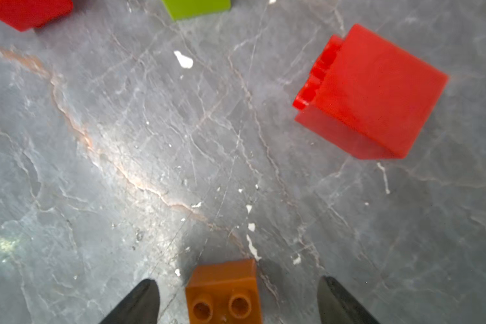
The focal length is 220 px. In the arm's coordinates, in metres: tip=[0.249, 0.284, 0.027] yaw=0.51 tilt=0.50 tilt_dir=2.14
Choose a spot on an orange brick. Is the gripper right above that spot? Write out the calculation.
Orange brick: pixel (221, 290)
Spot straight below the gripper: (238, 288)
Offset right in the image ≈ -0.007 m
Offset up in the image ≈ -0.001 m
Image right, in the arm's axes = (cos(yaw), sin(yaw)) = (cos(0.51), sin(0.51)) = (0.873, 0.488)
Image up, in the arm's axes = (-sin(yaw), cos(yaw)) = (-0.488, 0.873)
Move = offset right × image right + offset up × image up = -0.007 × (0.873, 0.488) + (-0.001) × (-0.488, 0.873) = (-0.006, -0.004) m
Target = tip + move = (0.249, 0.284) + (-0.006, -0.004) = (0.243, 0.280) m
Length of the move = √((-0.006)² + (-0.004)²) = 0.007 m
Lined up (within 0.02 m)? 0.007 < 0.02, so yes
